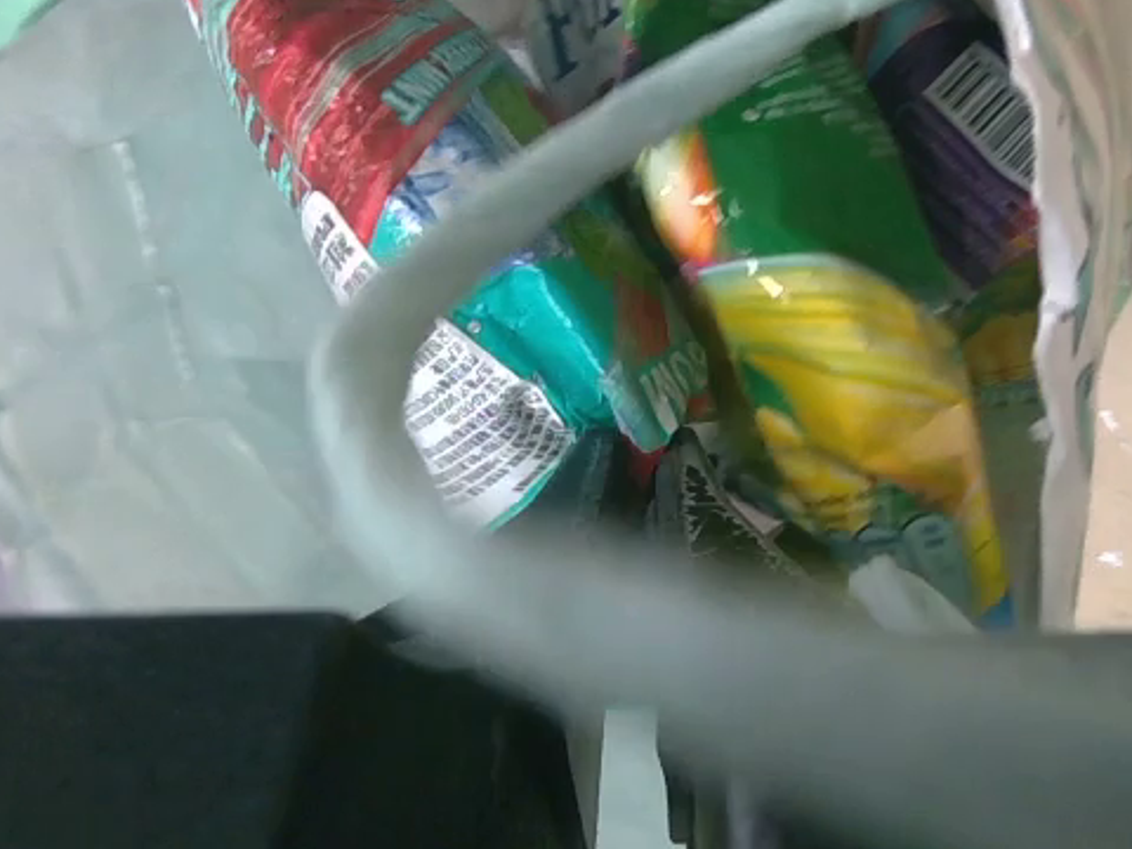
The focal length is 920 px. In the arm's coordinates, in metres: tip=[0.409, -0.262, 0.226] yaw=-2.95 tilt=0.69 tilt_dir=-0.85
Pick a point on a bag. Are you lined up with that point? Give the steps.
Bag: pixel (126, 303)
Going straight down, the gripper lands at: (881, 234)
Error right in the image ≈ -0.128 m
Error up in the image ≈ 0.009 m (measured parallel to the ground, though from here the point appears below the landing spot)
Image right, in the arm's axes = (cos(yaw), sin(yaw)) = (cos(-2.95), sin(-2.95)) = (-0.982, -0.190)
Image up, in the arm's axes = (-sin(yaw), cos(yaw)) = (0.190, -0.982)
Move = error right × image right + error up × image up = -0.128 × (-0.982, -0.190) + 0.009 × (0.190, -0.982) = (0.127, 0.015) m
Goal = tip + move = (0.409, -0.262) + (0.127, 0.015) = (0.536, -0.247) m
Distance to move = √(0.127² + 0.015²) = 0.128 m
Lined up (within 0.02 m)? 0.128 ≥ 0.02, so no
